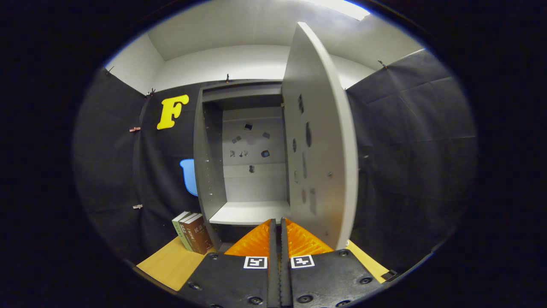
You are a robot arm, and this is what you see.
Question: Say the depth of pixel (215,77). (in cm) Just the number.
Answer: 77.5

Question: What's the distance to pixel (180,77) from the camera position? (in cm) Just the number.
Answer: 74.9

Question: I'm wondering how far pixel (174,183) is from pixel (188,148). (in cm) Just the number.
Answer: 26.0

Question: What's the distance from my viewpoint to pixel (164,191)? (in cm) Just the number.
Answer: 64.2

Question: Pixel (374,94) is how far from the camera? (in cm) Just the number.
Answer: 71.3

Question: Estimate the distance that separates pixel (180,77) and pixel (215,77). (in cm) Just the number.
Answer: 37.1

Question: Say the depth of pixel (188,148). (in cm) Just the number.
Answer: 68.0

